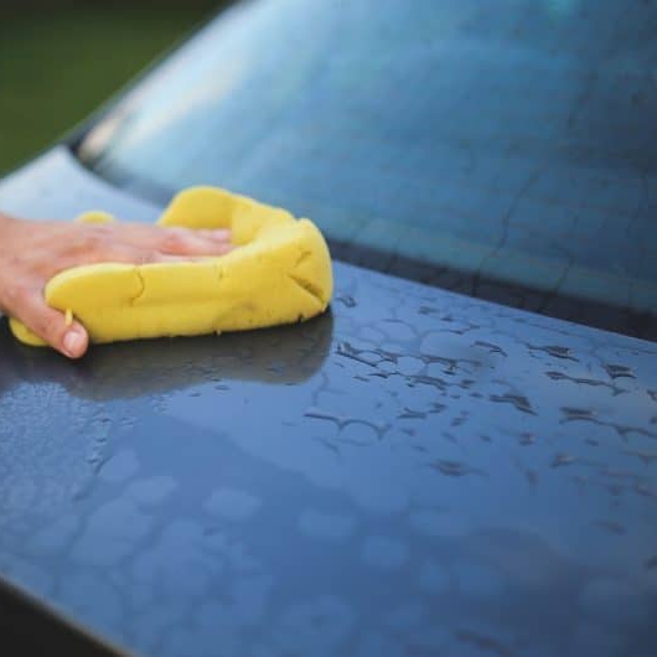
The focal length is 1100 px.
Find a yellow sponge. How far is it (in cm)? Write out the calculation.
Pixel: (201, 286)
Edges: (10, 321), (327, 252)
Size in pixels = √((327 - 10)² + (321 - 252)²) = 324 px
Physical size ≈ 21.0 cm
Depth = focal length · physical size / size in pixels = 1100 · 21.0 / 324 = 71.3 cm
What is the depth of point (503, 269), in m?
0.735
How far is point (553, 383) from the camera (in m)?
0.633
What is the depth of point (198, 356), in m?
0.687
